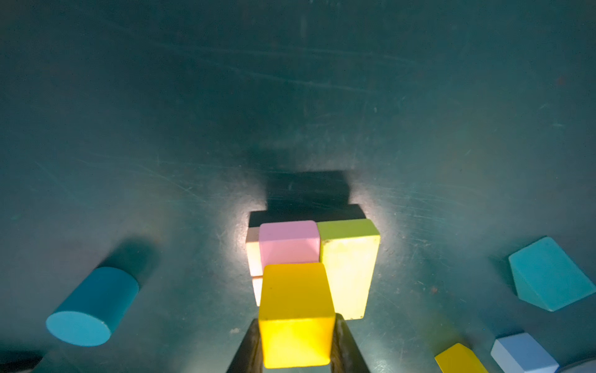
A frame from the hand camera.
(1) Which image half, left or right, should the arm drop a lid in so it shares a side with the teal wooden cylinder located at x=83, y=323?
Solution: Left
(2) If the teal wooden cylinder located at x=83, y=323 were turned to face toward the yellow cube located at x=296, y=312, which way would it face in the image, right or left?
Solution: Right
